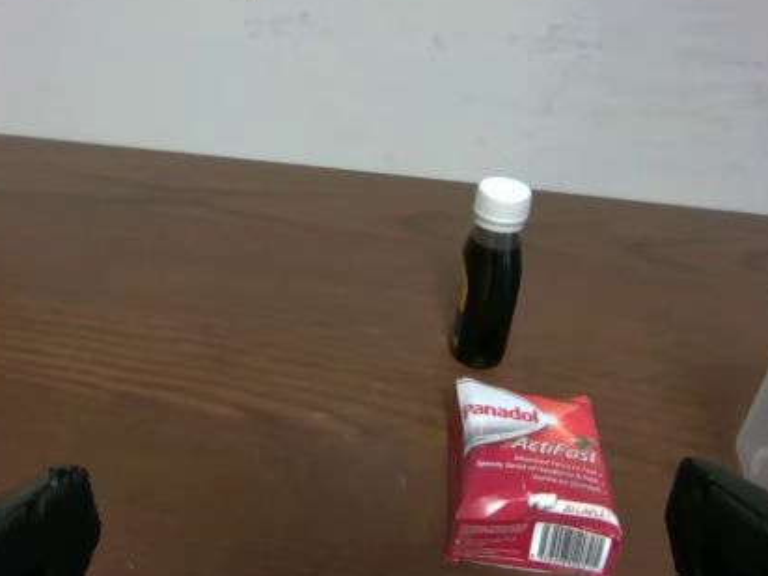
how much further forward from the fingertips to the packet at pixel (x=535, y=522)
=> That'd be 10.9 centimetres.
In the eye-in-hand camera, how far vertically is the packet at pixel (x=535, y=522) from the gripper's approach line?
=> Jog 12.8 centimetres down.
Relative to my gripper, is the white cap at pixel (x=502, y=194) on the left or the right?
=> Right for the white cap at pixel (x=502, y=194).
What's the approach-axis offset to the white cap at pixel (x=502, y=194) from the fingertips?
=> About 23.6 centimetres, forward only.
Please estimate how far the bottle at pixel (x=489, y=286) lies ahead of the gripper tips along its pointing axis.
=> Still 23.2 centimetres.
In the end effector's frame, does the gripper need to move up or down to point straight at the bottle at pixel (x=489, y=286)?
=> It's down in the gripper's frame.
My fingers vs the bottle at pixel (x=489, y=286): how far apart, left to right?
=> Estimate: 6.8 centimetres right.
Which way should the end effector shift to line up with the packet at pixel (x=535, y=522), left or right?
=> right
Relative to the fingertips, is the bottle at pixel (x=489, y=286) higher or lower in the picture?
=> The bottle at pixel (x=489, y=286) is higher in the picture.
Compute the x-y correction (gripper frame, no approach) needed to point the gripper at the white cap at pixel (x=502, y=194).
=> Move 7.1 centimetres right and 2.8 centimetres down.
